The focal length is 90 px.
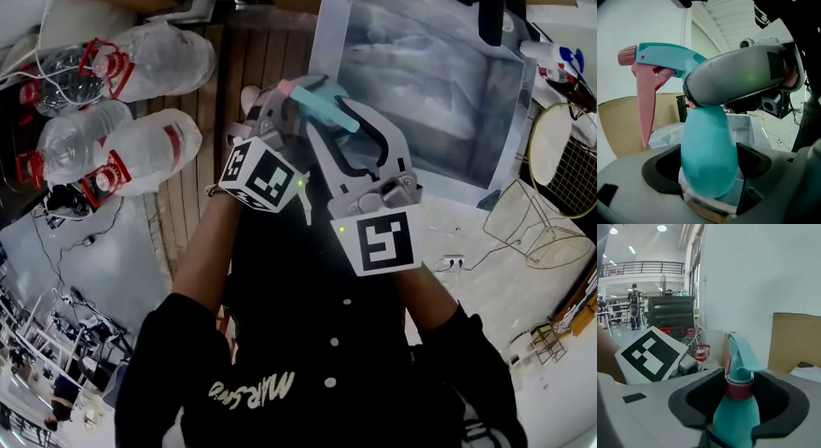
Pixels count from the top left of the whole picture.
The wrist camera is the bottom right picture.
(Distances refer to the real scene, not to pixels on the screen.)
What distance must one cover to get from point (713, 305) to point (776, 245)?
1038 millimetres

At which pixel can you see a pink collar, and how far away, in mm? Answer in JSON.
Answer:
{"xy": [740, 389], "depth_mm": 93}

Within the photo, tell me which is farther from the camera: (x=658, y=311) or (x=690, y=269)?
(x=690, y=269)

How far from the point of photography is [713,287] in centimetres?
119.1

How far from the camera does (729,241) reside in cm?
69.5

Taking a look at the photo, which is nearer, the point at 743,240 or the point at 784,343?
the point at 784,343

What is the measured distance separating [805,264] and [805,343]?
0.37 m

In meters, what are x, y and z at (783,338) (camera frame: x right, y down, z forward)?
(0.371, 0.027, 0.376)

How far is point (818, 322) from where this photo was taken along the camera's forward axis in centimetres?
20.2

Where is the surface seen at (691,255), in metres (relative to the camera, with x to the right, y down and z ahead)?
(-1.402, -4.686, 4.634)

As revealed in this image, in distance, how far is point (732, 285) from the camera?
2.506ft

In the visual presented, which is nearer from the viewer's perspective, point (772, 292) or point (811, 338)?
point (811, 338)

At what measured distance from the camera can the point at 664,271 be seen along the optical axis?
5120mm

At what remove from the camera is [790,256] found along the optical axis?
9.45 inches

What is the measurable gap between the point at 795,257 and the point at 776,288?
7.67 inches

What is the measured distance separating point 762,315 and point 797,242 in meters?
0.47

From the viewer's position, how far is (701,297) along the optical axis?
1755 mm

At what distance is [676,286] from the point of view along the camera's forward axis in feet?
18.55
